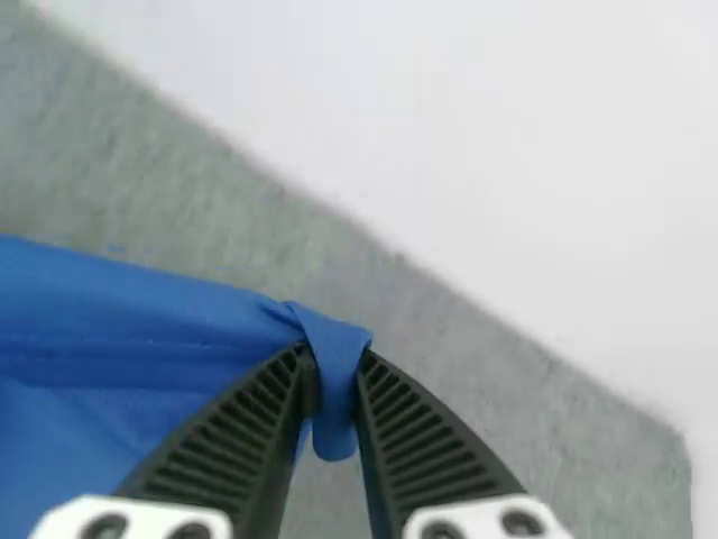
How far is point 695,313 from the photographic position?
377 mm

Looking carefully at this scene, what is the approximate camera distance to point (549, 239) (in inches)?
13.86

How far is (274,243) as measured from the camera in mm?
330

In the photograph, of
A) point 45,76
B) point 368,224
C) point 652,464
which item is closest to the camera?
point 45,76

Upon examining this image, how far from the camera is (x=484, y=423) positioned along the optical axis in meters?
0.373

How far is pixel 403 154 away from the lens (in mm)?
321

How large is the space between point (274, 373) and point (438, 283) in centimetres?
29.3

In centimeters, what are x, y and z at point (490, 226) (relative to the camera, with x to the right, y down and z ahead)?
(8.5, -3.1, 35.4)

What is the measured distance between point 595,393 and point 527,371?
0.271ft

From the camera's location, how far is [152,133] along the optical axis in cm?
31.0

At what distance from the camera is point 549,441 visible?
40.2 centimetres

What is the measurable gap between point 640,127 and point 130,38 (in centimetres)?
29.1

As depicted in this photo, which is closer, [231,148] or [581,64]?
[581,64]

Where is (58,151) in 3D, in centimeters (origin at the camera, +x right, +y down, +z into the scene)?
(-16.8, -6.5, 27.5)

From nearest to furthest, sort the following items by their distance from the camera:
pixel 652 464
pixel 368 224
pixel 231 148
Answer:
1. pixel 231 148
2. pixel 368 224
3. pixel 652 464

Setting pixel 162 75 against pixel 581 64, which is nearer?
pixel 581 64

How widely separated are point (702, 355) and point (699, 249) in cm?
12.8

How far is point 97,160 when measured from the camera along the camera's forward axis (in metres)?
0.285

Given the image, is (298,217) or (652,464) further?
(652,464)

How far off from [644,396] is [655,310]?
128 mm

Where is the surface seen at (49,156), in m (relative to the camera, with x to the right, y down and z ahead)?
(-0.171, -0.061, 0.271)

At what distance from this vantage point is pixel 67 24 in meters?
0.293

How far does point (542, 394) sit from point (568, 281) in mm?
102
